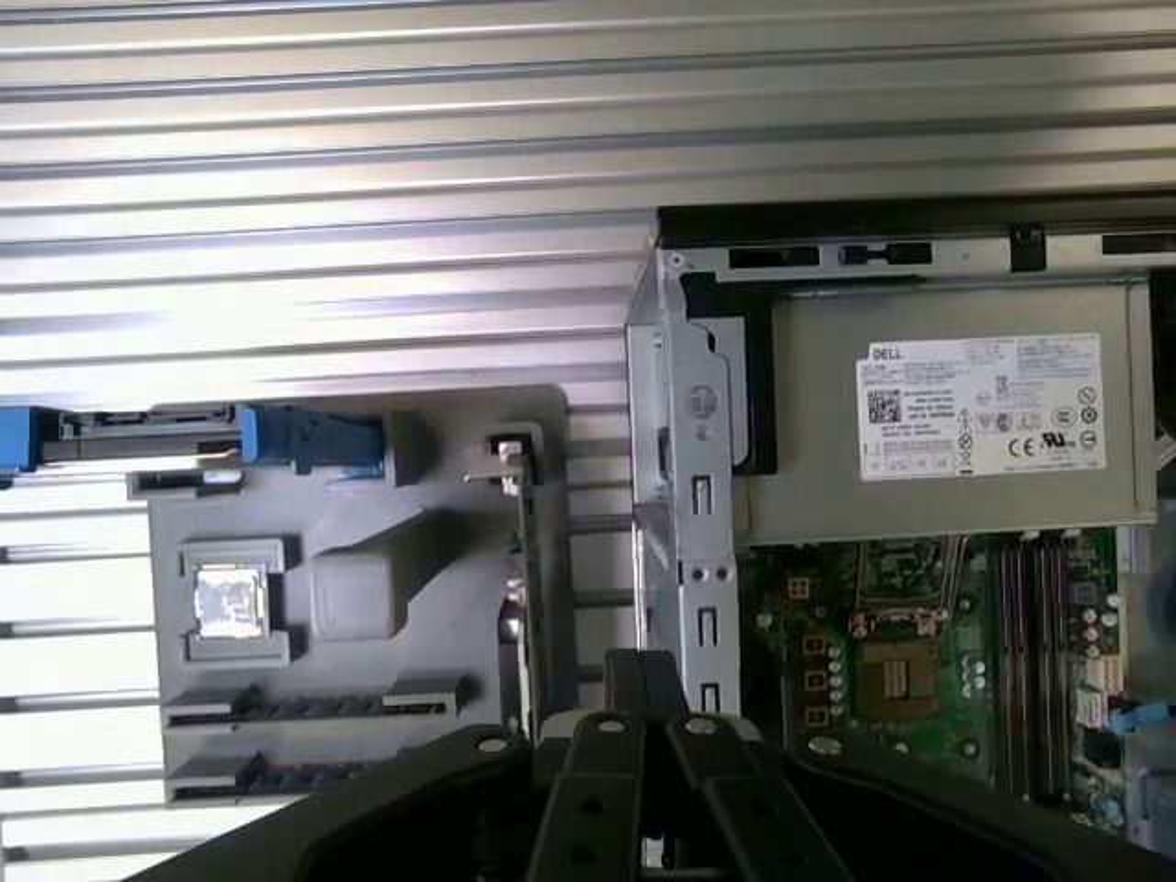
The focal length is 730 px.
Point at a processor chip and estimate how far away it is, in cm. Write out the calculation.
Location: (230, 598)
Endpoints: (195, 602), (267, 602)
Span in the image = 267 - 195 = 72 px
True span ≈ 3.6 cm
Depth = focal length * true span / span in the image = 730 * 3.6 / 72 = 36.5 cm
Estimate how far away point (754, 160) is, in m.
0.375
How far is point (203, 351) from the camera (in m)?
0.377
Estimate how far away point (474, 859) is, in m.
0.102
